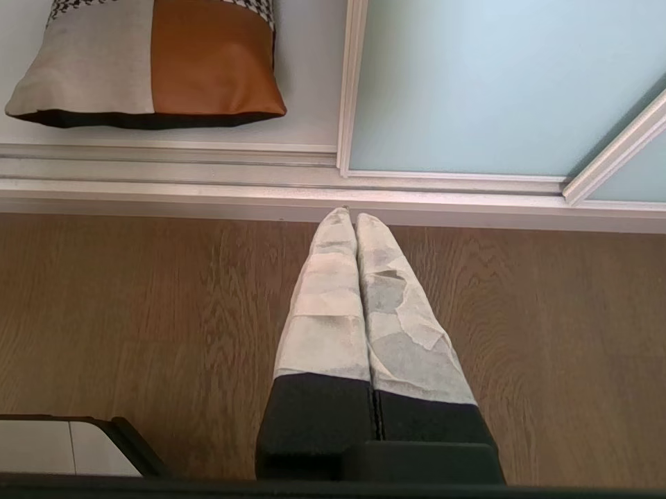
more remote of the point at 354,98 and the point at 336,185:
The point at 336,185
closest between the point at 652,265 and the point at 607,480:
The point at 607,480
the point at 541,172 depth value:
73 centimetres
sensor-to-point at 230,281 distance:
75 centimetres
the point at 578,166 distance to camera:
71 centimetres
